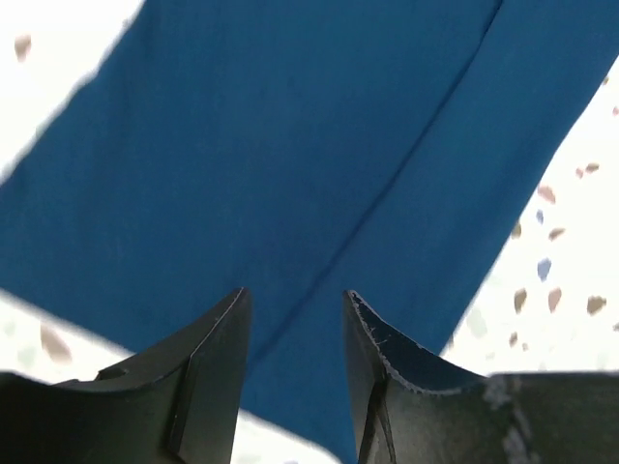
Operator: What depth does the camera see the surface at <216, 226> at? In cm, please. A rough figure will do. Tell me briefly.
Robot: Around 26 cm.
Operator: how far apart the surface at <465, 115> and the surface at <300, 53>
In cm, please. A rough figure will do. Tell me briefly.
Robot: approx 13 cm
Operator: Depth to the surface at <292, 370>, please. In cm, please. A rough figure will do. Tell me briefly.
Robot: Maybe 27 cm.
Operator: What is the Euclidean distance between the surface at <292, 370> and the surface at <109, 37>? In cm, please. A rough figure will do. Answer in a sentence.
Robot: It comes to 26 cm.
